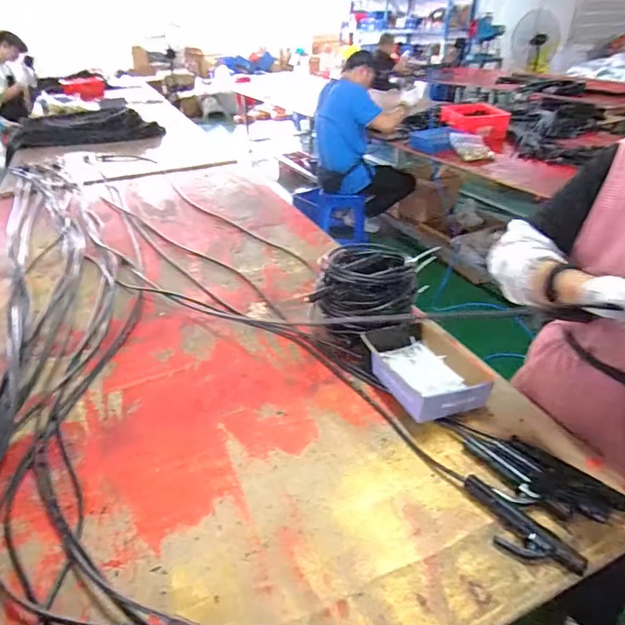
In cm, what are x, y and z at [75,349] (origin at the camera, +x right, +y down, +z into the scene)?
(-59.5, 9.4, 114.1)

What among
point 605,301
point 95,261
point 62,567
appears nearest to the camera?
point 605,301

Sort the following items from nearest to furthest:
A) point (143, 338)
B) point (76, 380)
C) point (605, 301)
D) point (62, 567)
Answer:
point (605, 301)
point (62, 567)
point (76, 380)
point (143, 338)

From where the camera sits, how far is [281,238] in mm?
1672

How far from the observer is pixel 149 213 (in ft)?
6.509

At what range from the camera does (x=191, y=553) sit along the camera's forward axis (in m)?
0.703

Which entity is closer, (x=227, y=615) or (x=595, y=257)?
(x=227, y=615)

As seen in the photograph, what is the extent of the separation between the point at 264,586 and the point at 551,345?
27.60 inches

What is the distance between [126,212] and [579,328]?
177.1cm

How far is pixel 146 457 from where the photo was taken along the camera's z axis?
86.2 cm

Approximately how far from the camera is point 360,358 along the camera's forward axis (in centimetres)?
103.1

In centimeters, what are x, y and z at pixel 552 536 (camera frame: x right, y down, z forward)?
(36.1, 33.8, 68.4)

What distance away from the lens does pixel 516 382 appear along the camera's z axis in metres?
0.996

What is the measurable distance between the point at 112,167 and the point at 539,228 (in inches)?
93.34

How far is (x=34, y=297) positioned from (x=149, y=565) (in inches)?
38.74

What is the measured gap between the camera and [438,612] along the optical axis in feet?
2.048

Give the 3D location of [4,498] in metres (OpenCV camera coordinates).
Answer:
(-0.535, 0.324, 0.788)

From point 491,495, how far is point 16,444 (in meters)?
0.875

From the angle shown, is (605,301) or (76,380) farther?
(76,380)

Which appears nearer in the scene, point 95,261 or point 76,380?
point 76,380

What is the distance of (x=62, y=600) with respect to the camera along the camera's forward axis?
2.110ft

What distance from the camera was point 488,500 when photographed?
2.437 ft

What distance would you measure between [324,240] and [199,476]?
3.410 ft
